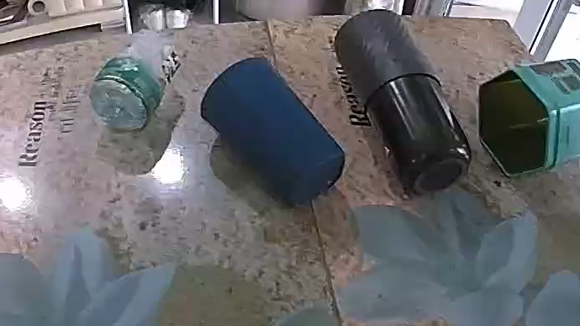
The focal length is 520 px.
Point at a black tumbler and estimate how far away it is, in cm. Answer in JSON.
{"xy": [387, 72], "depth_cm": 42.0}
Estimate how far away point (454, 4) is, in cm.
169.8
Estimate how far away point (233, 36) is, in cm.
53.1
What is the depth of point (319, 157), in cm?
37.8
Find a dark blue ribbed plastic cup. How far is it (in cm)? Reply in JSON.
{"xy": [257, 114], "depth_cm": 38.5}
